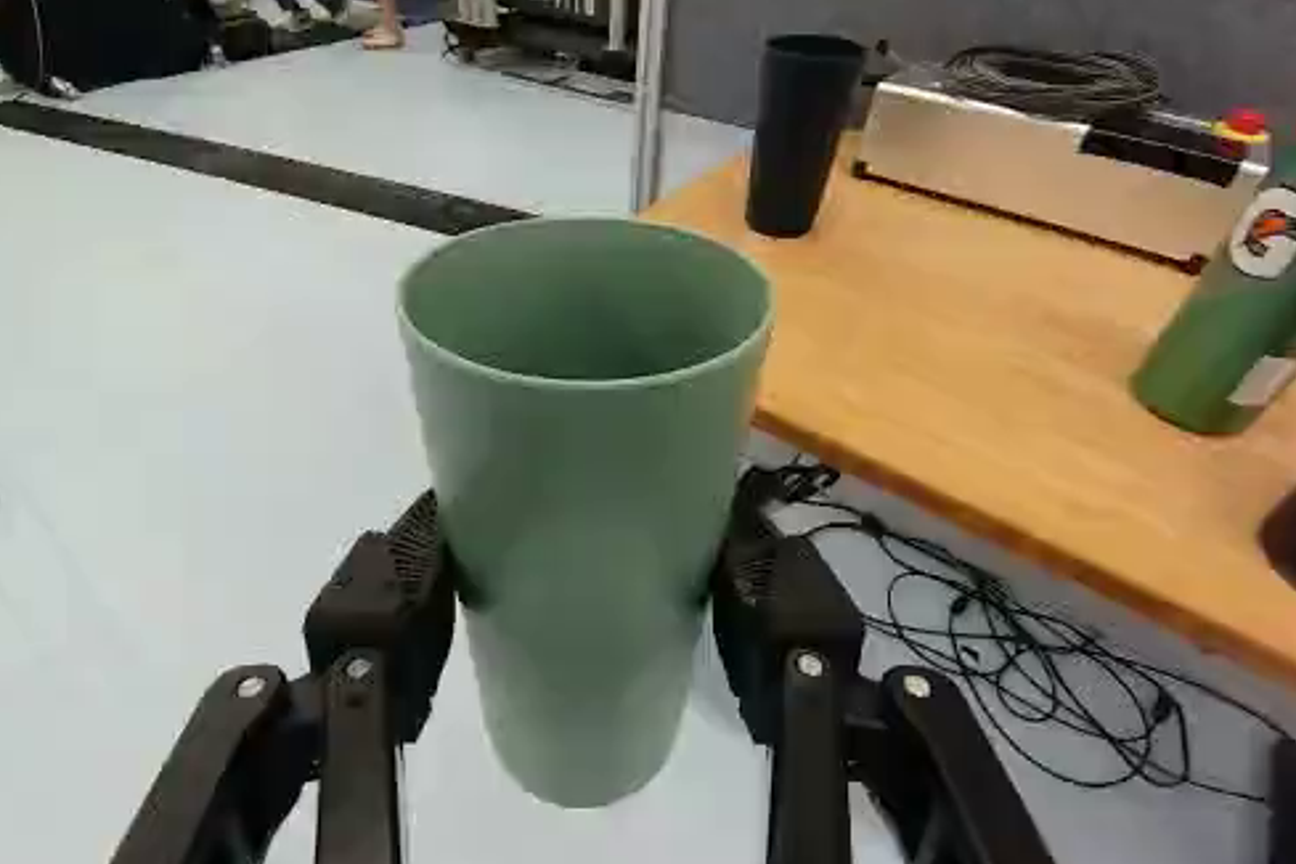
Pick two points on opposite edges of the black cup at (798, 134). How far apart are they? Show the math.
Physical size ~ 7.3 cm
Edges: (757, 128), (838, 141)
Size in pixels = sqrt((838 - 757)**2 + (141 - 128)**2) = 82 px
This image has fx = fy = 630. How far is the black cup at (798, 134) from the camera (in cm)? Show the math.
Distance from the camera = focal length * physical size / size in pixels = 630 * 7.3 / 82 = 56.1 cm
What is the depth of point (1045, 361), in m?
0.482
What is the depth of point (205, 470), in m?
1.301
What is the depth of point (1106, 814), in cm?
83.9
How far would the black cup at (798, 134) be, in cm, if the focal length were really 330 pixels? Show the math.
Distance from the camera = focal length * physical size / size in pixels = 330 * 7.3 / 82 = 29.4 cm
